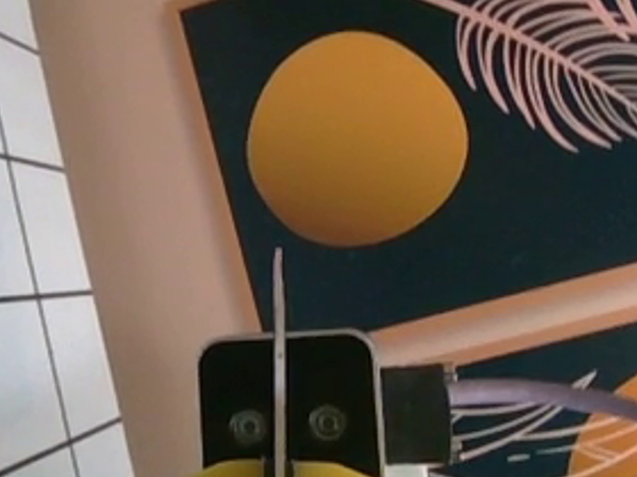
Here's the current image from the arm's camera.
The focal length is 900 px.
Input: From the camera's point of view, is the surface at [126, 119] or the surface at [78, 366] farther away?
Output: surface at [126, 119]
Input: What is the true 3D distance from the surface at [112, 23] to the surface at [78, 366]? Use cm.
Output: 31.3
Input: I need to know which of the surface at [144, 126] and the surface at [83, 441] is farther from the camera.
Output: surface at [144, 126]
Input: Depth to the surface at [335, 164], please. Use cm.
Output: 74.3
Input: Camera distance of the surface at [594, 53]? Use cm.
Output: 71.0
